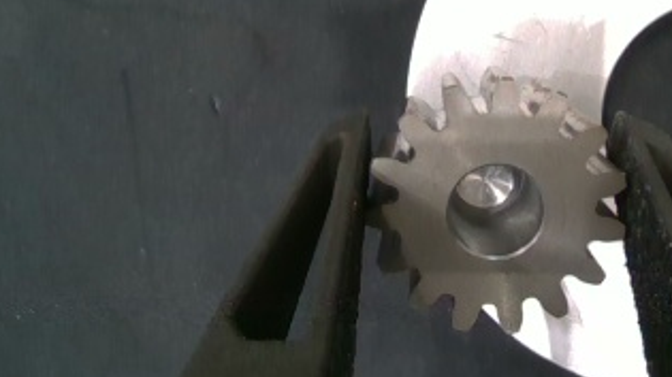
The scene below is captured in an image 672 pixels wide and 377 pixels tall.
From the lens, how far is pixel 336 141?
112 millimetres

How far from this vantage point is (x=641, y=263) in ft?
0.332

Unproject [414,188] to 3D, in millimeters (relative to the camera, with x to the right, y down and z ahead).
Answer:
(13, 0, 109)

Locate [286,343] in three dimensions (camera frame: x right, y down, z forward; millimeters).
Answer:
(-5, 17, 78)

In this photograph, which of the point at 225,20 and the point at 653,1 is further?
the point at 225,20

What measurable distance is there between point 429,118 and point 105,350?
4.53 inches

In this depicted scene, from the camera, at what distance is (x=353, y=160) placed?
0.106m

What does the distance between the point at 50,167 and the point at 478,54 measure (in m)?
0.105

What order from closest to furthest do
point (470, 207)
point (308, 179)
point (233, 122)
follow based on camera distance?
point (308, 179) < point (470, 207) < point (233, 122)

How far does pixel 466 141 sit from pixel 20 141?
0.383 feet

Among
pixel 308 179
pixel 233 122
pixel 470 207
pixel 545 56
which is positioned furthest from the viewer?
pixel 233 122

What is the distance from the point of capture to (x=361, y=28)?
158 mm

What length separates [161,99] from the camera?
0.552 ft

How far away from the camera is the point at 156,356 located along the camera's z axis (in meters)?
0.184

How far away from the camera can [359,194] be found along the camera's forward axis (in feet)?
0.337

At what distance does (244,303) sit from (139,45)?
3.92 inches

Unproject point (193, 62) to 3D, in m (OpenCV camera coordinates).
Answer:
(-0.032, -0.029, 0.165)

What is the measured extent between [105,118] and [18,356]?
6.7cm

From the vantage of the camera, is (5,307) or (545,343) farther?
(5,307)

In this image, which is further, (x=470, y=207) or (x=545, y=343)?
(x=545, y=343)

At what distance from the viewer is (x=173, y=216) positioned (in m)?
0.175

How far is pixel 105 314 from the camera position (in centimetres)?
18.3

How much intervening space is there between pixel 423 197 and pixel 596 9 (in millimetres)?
67
